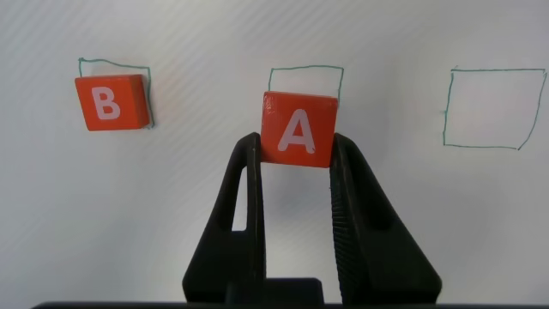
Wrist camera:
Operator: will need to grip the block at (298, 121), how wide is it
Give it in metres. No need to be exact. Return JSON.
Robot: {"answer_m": 0.03}
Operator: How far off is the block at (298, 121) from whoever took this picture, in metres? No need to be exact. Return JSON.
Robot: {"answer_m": 0.11}
